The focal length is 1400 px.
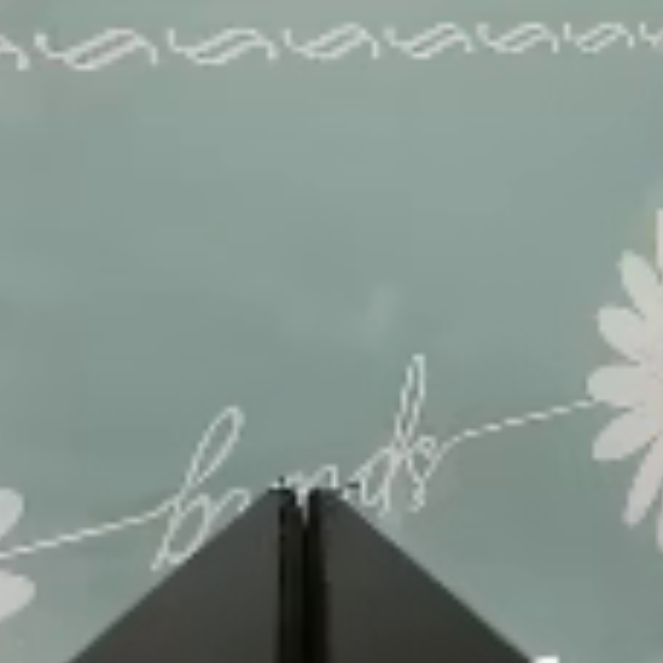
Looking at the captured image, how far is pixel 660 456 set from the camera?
46.1cm

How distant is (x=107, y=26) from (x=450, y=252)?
0.12 m

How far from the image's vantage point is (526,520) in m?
0.42

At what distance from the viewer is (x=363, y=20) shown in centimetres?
37.3

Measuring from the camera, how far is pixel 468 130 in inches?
15.70

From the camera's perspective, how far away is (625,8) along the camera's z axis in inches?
17.11

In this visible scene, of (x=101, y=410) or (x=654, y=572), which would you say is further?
(x=654, y=572)

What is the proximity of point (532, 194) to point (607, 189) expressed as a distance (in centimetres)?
3.3

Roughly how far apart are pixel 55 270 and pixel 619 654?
23.8 centimetres

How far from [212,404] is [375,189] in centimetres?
7.6

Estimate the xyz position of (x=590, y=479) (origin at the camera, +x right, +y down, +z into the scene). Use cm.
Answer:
(8.2, 4.7, 44.1)

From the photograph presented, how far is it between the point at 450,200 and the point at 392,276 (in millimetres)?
30

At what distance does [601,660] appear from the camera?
45.0 centimetres

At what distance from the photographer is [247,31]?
351mm

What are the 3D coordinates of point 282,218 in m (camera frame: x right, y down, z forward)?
(-0.013, -0.029, 0.362)

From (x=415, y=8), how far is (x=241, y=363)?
110 millimetres

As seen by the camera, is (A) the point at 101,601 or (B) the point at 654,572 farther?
(B) the point at 654,572

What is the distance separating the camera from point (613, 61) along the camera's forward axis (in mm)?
433

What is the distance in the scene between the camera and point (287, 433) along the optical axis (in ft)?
1.21

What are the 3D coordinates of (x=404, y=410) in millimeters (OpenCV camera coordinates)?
(20, 22, 393)
